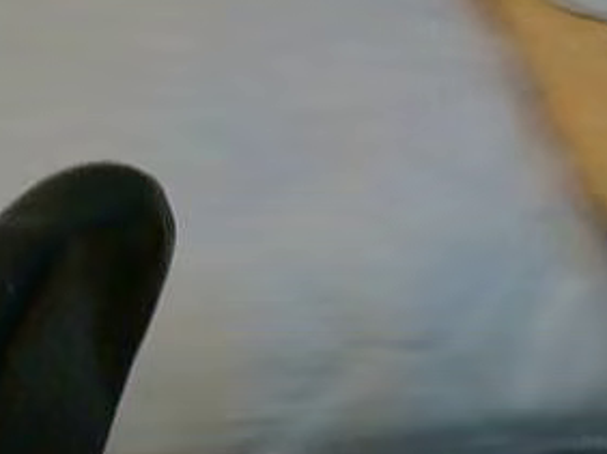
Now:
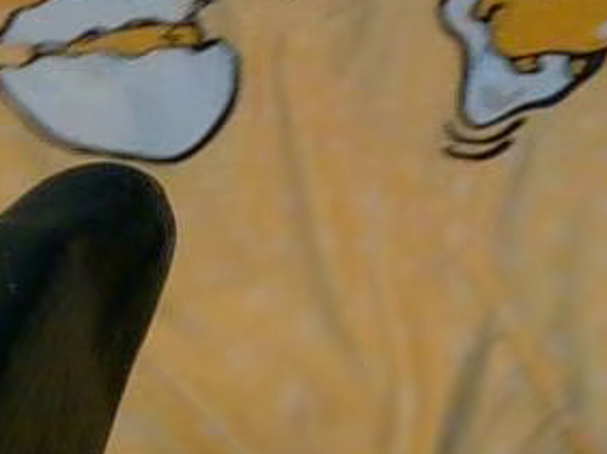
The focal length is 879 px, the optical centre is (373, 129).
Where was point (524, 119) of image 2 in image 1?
out of view
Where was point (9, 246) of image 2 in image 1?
on the gripper
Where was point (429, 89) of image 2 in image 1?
out of view
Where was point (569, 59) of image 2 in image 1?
out of view
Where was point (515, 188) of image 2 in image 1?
out of view
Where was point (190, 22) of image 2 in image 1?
out of view
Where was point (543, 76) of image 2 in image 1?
out of view
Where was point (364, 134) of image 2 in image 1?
out of view
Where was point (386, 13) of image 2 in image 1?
out of view
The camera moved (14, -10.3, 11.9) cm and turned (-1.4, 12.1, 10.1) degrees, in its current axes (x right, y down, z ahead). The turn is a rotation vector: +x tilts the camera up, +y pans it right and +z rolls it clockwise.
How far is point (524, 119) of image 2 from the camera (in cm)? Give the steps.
Match in image 1: out of view, so can't triangulate
Estimated depth ≈ 45.1 cm
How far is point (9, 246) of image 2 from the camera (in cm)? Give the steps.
Match in image 1: it moves with the camera, so can't triangulate
Estimated depth ≈ 7.6 cm
